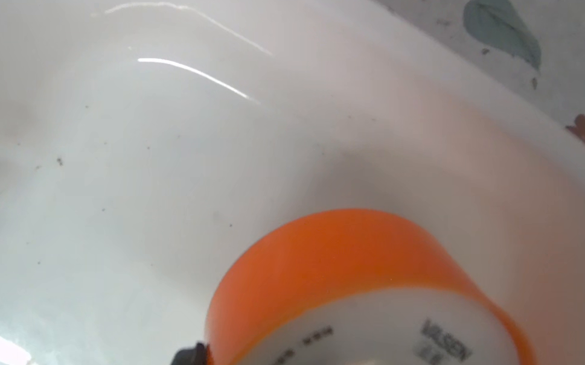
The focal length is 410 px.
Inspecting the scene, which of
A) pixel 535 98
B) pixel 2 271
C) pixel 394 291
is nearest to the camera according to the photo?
pixel 394 291

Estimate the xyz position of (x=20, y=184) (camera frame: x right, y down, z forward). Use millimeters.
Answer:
(-84, 1, 117)

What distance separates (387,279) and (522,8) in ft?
0.375

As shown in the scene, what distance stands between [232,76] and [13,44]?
6.1cm

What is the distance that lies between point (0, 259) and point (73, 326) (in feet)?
0.099

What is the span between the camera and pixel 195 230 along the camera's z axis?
0.130 meters

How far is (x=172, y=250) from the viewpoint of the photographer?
0.424ft

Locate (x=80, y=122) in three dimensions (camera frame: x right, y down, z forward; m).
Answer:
(-0.066, -0.018, 0.119)

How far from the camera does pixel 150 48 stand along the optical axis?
12.1 centimetres

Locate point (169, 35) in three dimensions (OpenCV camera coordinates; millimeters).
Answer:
(-39, -44, 122)

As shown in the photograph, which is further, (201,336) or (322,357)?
(201,336)

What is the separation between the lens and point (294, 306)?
7.3cm

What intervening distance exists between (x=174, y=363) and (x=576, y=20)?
0.161 meters

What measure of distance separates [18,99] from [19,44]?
20 mm

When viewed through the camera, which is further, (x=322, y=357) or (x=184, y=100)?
(x=184, y=100)

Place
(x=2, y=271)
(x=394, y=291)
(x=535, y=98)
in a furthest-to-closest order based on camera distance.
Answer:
(x=535, y=98), (x=2, y=271), (x=394, y=291)

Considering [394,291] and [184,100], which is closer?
[394,291]

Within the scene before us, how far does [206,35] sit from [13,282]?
95 millimetres

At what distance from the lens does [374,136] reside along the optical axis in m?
0.137

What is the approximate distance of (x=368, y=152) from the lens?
5.39 inches

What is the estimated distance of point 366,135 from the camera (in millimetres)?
136

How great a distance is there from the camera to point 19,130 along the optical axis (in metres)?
0.108

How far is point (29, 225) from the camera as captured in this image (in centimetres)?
12.1
